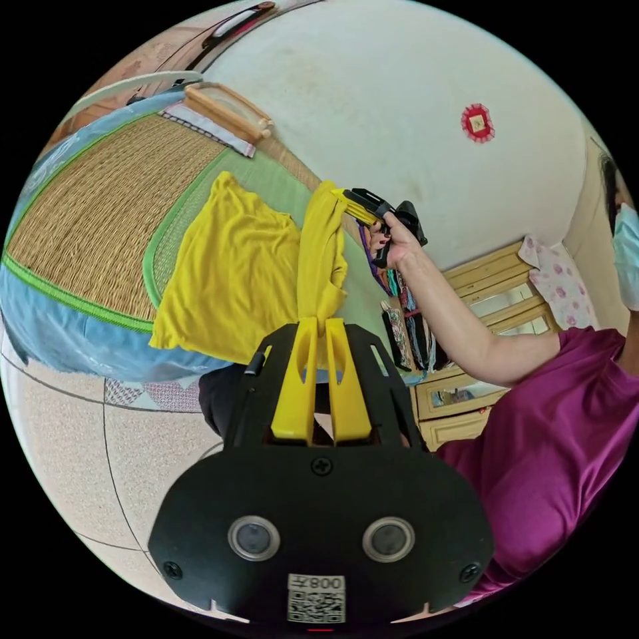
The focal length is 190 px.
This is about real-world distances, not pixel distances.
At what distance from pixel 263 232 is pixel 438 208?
1.850 meters

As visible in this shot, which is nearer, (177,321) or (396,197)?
(177,321)

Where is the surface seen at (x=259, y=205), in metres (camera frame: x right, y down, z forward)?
(-0.201, -0.395, 0.523)

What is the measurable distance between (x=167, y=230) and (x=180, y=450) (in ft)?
3.242

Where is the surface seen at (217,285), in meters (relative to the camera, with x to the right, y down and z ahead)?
(-0.203, -0.080, 0.329)

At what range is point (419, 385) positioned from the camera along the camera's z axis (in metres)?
2.365

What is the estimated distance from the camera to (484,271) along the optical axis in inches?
76.45

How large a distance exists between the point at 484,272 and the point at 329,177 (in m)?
2.344

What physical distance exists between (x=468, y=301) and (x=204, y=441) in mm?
3032

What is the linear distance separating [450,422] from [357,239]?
8.238 feet

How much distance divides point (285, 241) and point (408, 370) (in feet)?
4.346

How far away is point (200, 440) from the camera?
2.496ft

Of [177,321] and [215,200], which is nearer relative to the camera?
[177,321]

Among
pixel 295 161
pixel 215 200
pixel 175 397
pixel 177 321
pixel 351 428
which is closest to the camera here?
pixel 351 428

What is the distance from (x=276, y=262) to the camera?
1.659 feet

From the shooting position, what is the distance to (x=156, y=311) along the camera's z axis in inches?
9.27

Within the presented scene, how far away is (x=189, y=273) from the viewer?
0.281m

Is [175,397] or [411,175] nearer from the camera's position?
[175,397]

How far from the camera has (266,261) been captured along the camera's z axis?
0.474 m

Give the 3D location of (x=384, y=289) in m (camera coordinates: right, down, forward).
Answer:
(0.564, -0.331, 1.605)

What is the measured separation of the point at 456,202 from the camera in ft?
4.347

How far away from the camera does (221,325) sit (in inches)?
12.34

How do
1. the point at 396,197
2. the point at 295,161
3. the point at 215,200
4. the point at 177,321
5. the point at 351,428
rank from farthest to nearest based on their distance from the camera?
the point at 396,197, the point at 295,161, the point at 215,200, the point at 177,321, the point at 351,428
